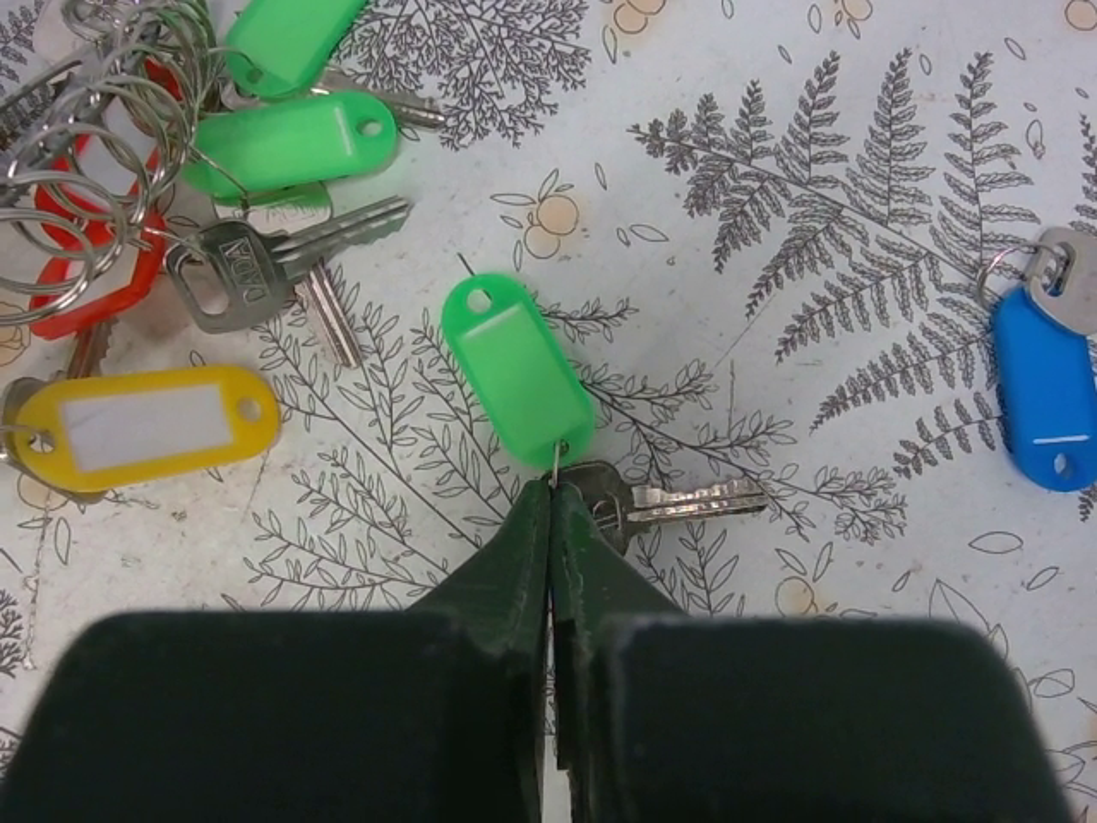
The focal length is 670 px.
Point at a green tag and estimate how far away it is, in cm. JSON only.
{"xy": [317, 138], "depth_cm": 15.2}
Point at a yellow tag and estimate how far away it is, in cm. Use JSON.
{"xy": [124, 429], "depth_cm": 12.9}
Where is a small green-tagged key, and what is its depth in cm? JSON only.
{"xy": [539, 407], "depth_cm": 14.8}
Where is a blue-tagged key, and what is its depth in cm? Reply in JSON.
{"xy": [1046, 367], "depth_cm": 15.3}
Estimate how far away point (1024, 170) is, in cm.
16.1
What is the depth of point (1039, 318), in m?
0.155
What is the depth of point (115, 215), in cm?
11.4
